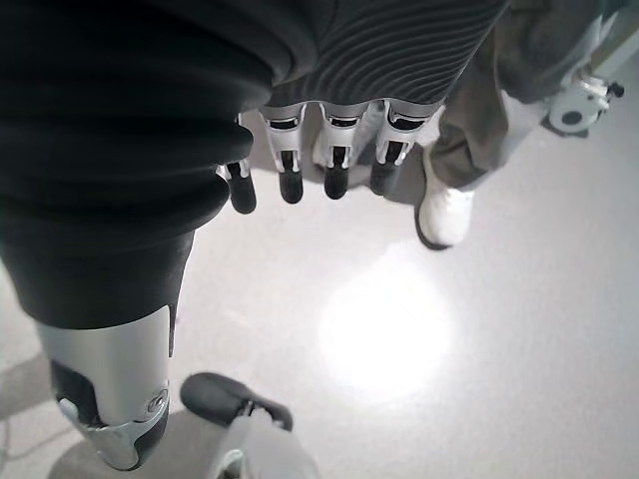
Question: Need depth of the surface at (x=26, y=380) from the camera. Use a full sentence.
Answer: Relative to the camera, the surface at (x=26, y=380) sits at a depth of 532 millimetres.

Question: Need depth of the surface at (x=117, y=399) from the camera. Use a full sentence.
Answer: The picture puts the surface at (x=117, y=399) at a depth of 62 millimetres.

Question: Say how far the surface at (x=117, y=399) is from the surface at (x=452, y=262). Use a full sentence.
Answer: The Euclidean distance from the surface at (x=117, y=399) to the surface at (x=452, y=262) measures 669 millimetres.

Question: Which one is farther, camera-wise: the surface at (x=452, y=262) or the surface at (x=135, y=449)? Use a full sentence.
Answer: Given the surface at (x=452, y=262) and the surface at (x=135, y=449), the farther one from the lens is the surface at (x=452, y=262).

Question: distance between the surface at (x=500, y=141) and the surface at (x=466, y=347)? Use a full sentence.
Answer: From the surface at (x=500, y=141) to the surface at (x=466, y=347) it is 377 millimetres.

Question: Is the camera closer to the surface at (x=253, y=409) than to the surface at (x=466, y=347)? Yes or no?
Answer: Yes.

